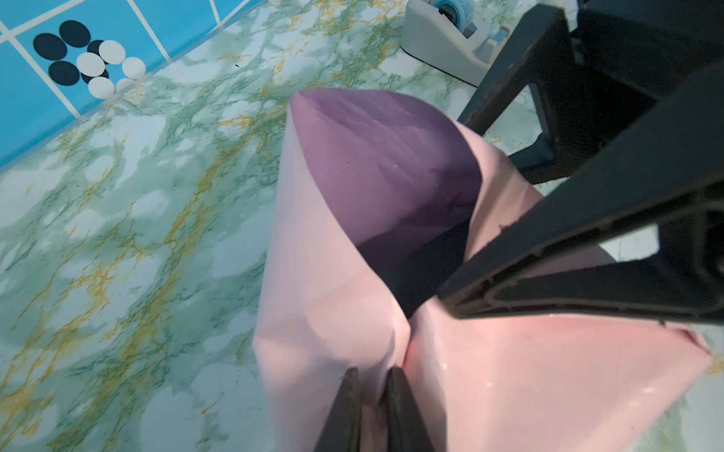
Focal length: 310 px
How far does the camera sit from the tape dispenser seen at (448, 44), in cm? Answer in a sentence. In camera coordinates, the tape dispenser seen at (448, 44) has a depth of 31.3 cm.
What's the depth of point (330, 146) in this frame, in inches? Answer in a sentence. The estimated depth of point (330, 146) from the camera is 4.1 in.
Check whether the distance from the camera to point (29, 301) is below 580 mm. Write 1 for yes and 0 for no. 1
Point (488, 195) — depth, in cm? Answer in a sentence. Relative to the camera, point (488, 195) sits at a depth of 10.3 cm.
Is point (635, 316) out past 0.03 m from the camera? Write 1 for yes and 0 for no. 1
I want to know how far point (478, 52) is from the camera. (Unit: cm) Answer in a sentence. In camera coordinates, point (478, 52) has a depth of 31.0 cm.
